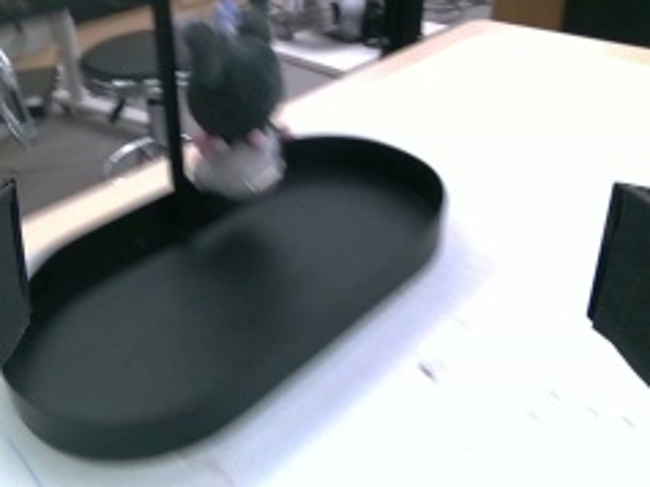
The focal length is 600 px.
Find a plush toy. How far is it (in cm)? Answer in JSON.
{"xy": [233, 77], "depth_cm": 32.9}
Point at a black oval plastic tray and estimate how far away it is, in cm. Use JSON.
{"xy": [195, 299], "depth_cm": 35.5}
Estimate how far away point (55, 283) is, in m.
0.36
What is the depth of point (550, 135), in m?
0.50
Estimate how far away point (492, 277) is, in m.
0.35
